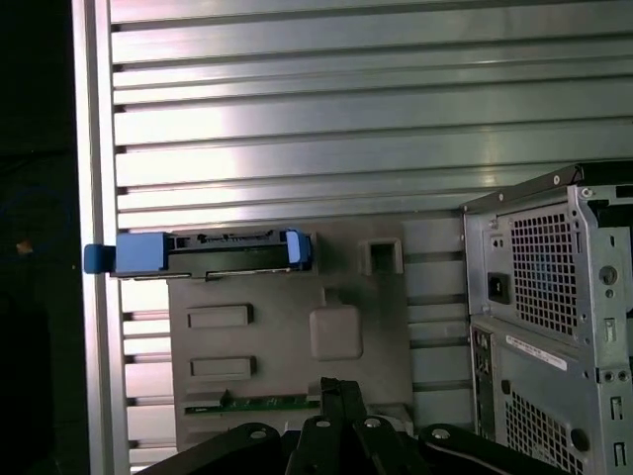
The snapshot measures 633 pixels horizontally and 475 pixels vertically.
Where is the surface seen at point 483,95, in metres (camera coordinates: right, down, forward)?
(0.158, -0.139, 0.368)

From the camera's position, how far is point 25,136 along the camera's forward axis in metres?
1.217

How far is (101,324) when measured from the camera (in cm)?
36.7

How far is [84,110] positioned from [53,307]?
3.472ft

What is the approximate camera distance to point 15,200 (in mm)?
1203

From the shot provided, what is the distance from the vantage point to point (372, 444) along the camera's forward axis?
9.2 cm

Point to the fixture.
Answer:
(297,327)

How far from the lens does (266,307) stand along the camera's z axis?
14.07 inches

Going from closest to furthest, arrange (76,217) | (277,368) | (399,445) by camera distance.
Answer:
(399,445) → (277,368) → (76,217)

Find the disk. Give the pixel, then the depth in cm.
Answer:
[208,254], 21.1 cm

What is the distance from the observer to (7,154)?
121.1cm

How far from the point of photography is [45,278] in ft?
3.914

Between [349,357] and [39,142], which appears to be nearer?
[349,357]

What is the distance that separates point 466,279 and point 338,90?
0.214 m

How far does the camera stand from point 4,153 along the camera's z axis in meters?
1.213

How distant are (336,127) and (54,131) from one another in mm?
1221

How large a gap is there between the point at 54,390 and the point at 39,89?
0.941 m

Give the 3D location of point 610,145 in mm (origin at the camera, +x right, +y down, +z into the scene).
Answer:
(277, -91, 364)

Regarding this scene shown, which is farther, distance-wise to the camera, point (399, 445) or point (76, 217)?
point (76, 217)
